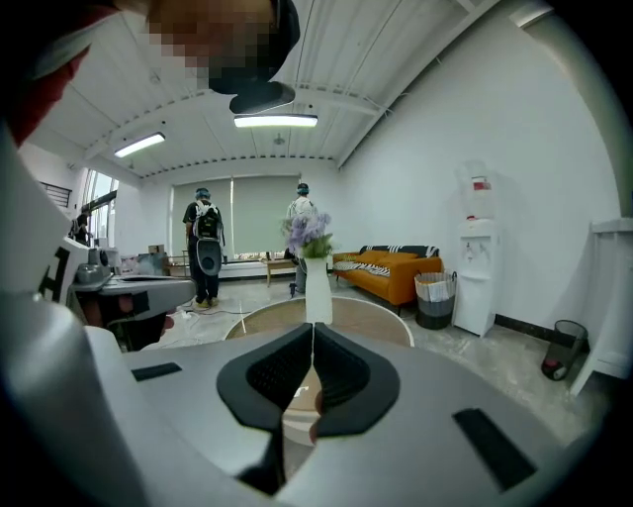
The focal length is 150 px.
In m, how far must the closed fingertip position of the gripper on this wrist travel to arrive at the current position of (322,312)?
0.39

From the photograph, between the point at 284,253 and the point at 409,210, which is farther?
the point at 284,253

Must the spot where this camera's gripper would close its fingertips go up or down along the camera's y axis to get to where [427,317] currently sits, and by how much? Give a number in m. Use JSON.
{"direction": "down", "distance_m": 0.450}

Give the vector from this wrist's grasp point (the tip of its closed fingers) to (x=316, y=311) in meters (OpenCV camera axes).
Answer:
(0.009, 0.133, 0.360)

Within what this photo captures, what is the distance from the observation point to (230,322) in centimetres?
135.8

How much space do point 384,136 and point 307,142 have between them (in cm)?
159.6

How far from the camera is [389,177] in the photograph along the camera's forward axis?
2.00m

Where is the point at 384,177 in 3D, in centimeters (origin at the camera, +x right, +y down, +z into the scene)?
(108.0, -122.1, 209.6)

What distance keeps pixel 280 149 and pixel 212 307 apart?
3.34 metres

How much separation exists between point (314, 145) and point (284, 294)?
3119 millimetres

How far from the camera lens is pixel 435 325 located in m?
0.94

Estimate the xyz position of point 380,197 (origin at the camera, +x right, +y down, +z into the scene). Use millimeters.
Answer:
(1065, -949, 2281)

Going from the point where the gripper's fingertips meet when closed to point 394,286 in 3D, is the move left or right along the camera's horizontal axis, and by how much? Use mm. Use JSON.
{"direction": "right", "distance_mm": 702}

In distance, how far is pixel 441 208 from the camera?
126.7 cm

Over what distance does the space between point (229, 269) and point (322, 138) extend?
3531 millimetres

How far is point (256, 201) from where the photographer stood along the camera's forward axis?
3405 millimetres

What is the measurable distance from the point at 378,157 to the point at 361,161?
22.66 inches

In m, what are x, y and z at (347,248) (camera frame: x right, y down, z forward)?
(0.787, -0.159, 3.696)

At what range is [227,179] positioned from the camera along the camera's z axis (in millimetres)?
3177

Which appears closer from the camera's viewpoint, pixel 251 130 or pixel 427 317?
pixel 427 317

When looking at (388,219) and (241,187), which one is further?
(241,187)

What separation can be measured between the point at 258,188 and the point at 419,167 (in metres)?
3.37

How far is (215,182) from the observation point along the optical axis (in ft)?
10.19

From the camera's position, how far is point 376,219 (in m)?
2.46

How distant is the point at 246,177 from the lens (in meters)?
3.29

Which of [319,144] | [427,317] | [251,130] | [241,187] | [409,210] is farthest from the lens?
[241,187]

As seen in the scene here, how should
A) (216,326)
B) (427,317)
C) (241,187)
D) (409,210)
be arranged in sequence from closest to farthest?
1. (427,317)
2. (216,326)
3. (409,210)
4. (241,187)
